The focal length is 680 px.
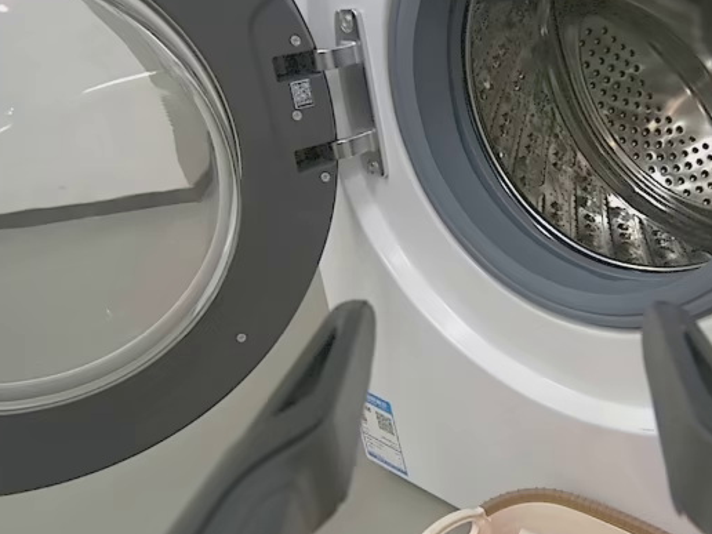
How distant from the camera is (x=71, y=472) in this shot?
0.555 m

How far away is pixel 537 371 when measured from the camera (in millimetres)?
561

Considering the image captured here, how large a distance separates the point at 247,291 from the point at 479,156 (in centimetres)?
22.3

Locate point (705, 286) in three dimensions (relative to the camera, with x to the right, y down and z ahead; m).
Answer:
(0.223, 0.014, 0.409)

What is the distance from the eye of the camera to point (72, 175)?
1.579 ft

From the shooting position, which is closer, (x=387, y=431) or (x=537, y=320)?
(x=537, y=320)

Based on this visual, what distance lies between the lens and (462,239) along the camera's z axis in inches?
22.06

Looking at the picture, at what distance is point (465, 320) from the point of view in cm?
60.2

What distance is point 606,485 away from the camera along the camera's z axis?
533 mm

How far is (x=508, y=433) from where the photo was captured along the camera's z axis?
601 millimetres

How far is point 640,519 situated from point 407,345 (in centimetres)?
25.6

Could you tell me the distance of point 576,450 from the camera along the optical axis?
54.2 centimetres

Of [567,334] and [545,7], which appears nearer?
[567,334]

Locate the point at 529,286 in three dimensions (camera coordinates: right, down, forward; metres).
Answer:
(0.137, 0.016, 0.531)

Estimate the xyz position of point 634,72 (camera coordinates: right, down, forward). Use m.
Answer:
(0.294, -0.207, 0.675)

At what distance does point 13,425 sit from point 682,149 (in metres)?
0.637

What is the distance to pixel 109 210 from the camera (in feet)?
1.647

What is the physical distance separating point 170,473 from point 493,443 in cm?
46.8

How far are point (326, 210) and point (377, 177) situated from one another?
0.189ft

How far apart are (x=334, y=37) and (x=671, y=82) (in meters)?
0.355

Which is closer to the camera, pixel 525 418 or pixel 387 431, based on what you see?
pixel 525 418
